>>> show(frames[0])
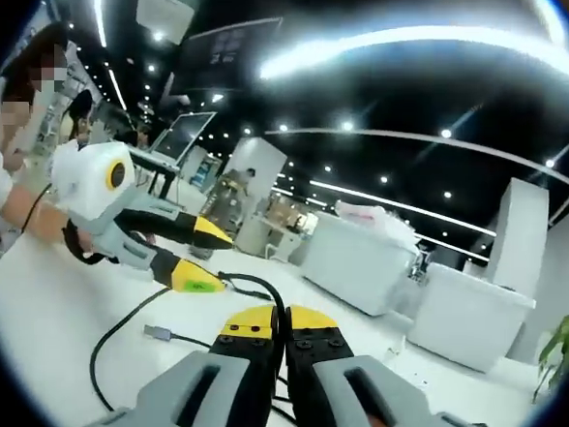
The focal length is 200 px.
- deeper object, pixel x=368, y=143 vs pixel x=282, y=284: pixel x=368, y=143
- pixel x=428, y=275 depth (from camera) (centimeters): 49
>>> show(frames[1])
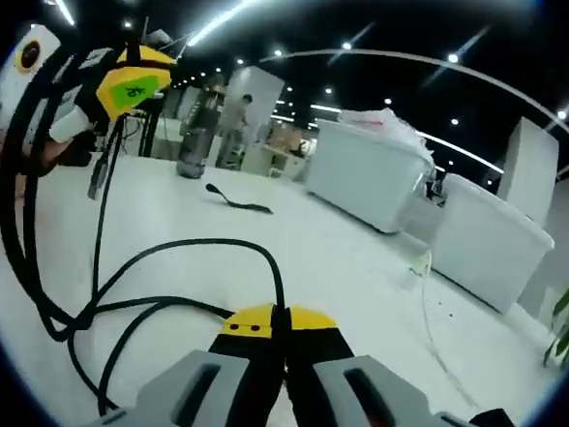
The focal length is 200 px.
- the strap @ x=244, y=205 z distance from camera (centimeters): 39
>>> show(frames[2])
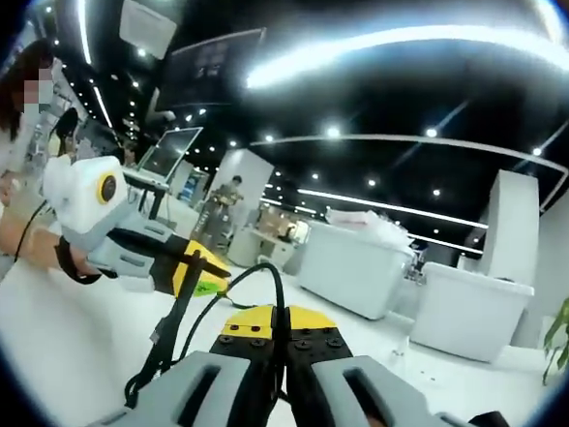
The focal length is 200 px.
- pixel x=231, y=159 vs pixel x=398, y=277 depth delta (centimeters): 458
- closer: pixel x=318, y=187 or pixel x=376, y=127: pixel x=376, y=127
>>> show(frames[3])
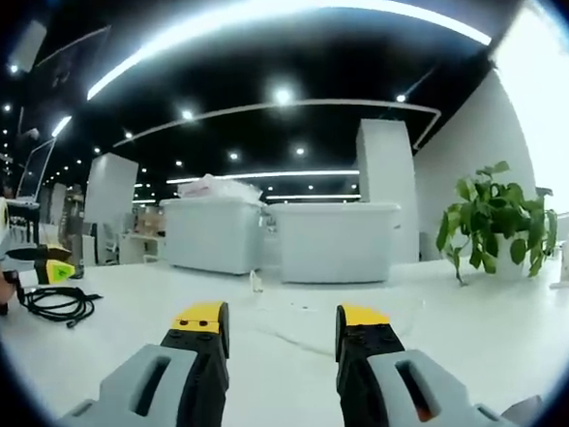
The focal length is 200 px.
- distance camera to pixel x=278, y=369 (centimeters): 18
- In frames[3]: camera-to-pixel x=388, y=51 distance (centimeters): 158
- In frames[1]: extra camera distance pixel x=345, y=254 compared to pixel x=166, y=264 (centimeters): 18
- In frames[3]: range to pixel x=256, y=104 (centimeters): 271
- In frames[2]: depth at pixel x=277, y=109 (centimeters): 342
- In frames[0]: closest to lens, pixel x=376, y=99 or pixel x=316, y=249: pixel x=316, y=249
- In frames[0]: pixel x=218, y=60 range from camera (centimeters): 65
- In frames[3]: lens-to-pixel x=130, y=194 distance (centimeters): 420
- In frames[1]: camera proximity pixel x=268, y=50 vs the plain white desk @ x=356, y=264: plain white desk @ x=356, y=264
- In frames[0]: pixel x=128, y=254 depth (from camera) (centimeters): 14
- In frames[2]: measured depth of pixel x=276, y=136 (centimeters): 427
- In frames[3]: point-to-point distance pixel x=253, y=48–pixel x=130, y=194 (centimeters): 459
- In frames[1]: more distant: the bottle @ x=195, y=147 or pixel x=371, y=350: bottle @ x=195, y=147
